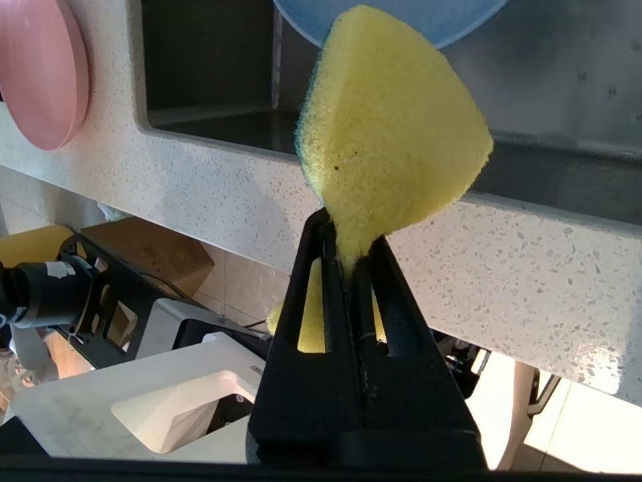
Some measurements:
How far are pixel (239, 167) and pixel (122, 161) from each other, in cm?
18.5 cm
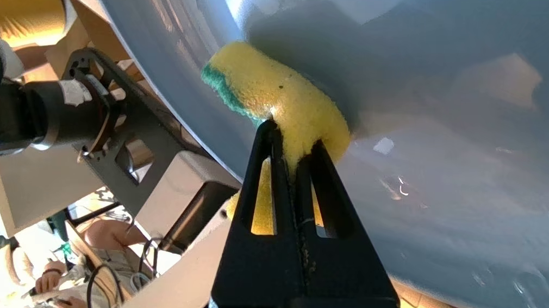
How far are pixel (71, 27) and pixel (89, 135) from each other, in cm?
155.3 cm
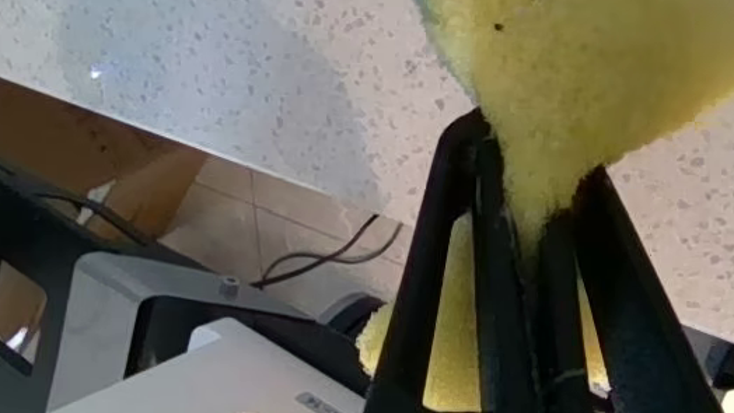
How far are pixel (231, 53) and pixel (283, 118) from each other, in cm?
3.3 cm
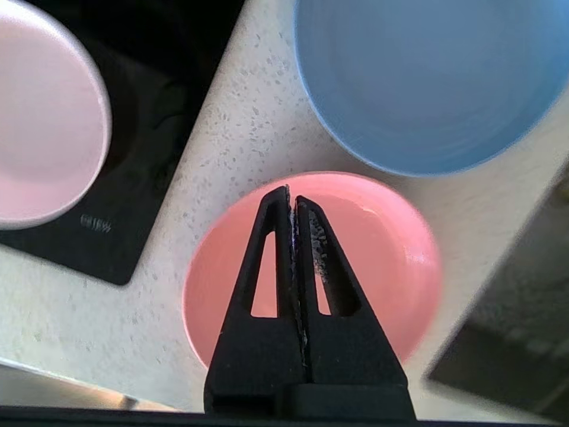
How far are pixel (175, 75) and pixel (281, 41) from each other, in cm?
7.8 cm
